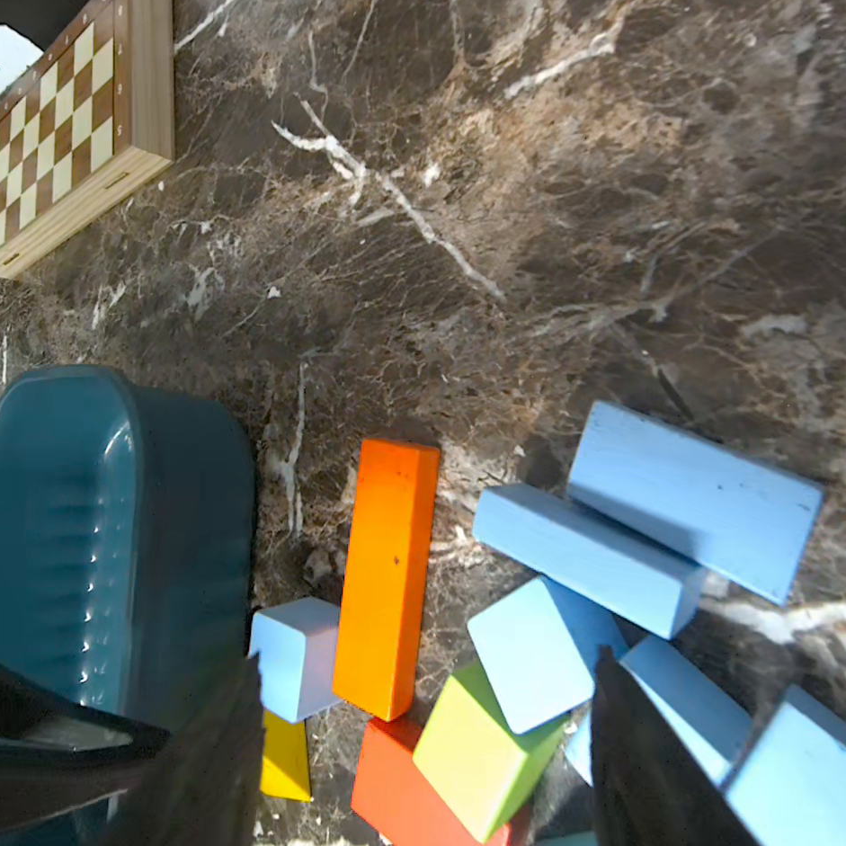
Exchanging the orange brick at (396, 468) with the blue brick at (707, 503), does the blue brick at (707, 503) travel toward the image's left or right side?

left

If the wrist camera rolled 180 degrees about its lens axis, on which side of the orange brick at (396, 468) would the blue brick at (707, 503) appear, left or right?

left

